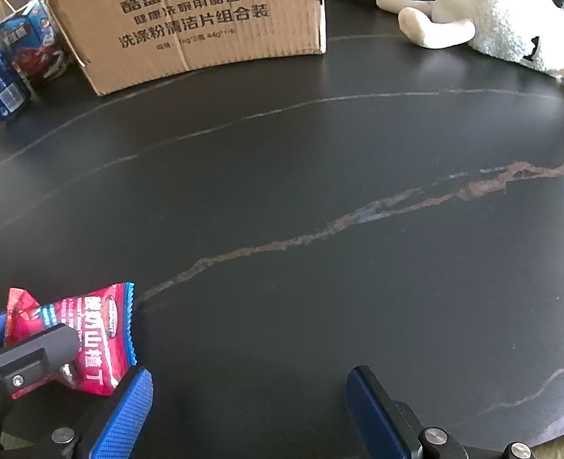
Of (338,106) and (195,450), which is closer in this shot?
(195,450)

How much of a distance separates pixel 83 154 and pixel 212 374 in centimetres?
21.5

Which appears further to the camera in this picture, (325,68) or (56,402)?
(325,68)

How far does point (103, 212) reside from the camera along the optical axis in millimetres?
192

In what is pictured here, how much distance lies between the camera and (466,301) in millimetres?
140

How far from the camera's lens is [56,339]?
10.6 centimetres

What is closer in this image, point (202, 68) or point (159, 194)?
point (159, 194)

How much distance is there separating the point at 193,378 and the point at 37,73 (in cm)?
49.4

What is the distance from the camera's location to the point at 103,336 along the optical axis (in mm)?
129

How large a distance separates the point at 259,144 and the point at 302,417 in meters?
0.163

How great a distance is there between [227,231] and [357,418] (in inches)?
4.49

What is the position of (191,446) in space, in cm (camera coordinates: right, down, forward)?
(-3.8, 9.2, 11.3)

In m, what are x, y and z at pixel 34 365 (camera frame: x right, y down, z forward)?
(-0.094, 0.048, 0.089)

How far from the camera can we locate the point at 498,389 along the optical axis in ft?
0.377

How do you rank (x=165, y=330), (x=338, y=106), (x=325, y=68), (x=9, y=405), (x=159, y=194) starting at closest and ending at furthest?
(x=9, y=405), (x=165, y=330), (x=159, y=194), (x=338, y=106), (x=325, y=68)

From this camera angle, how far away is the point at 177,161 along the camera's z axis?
20.9 cm

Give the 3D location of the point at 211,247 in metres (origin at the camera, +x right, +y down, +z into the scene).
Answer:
(-0.037, 0.009, 0.168)

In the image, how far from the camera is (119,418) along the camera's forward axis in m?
0.073

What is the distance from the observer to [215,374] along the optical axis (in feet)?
0.429

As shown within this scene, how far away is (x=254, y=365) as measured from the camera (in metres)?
0.132

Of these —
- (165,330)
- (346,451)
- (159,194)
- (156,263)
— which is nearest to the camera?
(346,451)

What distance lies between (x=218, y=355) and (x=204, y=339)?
0.010m

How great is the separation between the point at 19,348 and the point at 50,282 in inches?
3.49
